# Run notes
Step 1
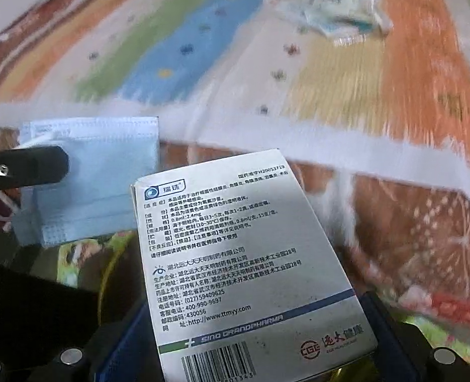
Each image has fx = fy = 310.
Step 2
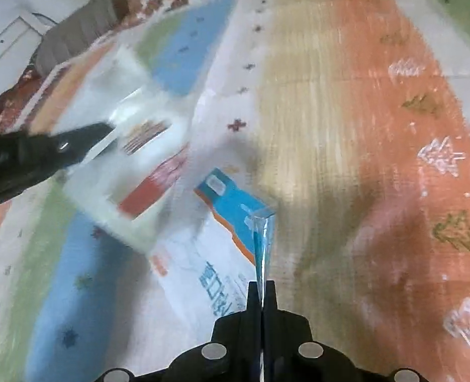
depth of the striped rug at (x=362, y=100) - 0.28 meters.
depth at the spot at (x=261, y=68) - 0.37 meters.
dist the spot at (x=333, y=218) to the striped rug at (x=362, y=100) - 0.14 meters.
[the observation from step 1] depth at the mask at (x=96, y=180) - 0.16 meters.
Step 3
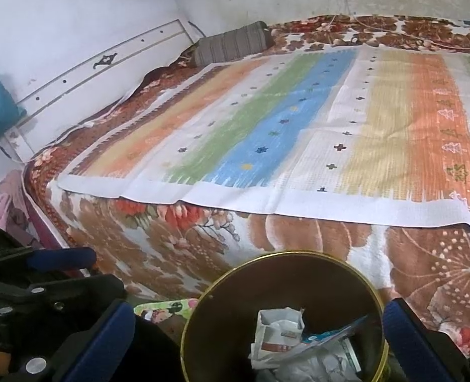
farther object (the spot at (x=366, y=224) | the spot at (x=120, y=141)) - The spot at (x=120, y=141).
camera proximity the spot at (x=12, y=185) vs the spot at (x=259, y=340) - The spot at (x=259, y=340).
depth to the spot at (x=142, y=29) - 1.45 meters.
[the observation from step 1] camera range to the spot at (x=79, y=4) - 0.70 meters.
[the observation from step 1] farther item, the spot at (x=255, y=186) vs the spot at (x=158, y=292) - The spot at (x=255, y=186).
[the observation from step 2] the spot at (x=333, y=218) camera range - 0.22 meters.
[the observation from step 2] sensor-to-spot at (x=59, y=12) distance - 1.07 meters.
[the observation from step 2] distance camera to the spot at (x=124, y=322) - 0.23 meters.
